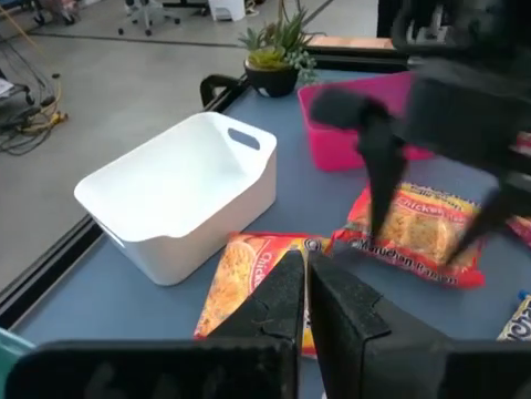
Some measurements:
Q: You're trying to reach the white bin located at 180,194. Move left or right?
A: left
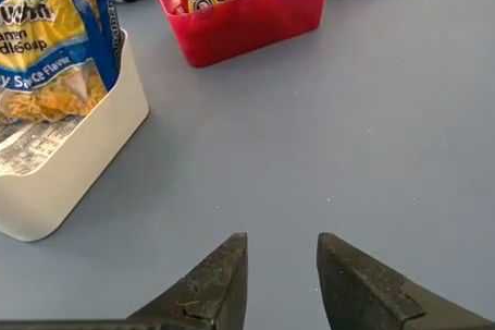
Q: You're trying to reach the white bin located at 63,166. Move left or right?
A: left
